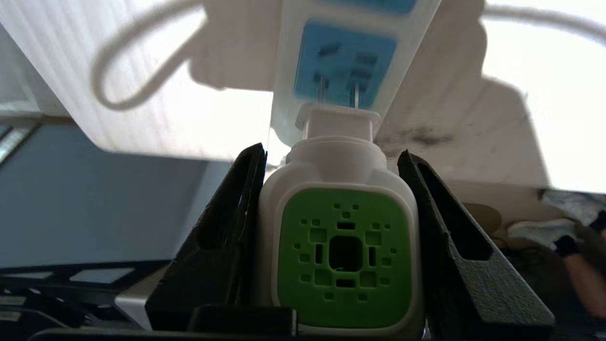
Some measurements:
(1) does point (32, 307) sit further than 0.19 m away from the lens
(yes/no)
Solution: Yes
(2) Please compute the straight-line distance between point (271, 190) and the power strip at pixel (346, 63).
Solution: 0.069 m
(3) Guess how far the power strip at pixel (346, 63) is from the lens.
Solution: 0.127 m
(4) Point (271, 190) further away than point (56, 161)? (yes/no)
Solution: No
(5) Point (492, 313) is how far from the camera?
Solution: 0.061 m
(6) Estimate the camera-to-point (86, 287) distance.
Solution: 0.416 m
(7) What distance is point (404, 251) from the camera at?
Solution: 0.077 m
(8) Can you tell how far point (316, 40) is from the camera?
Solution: 0.121 m
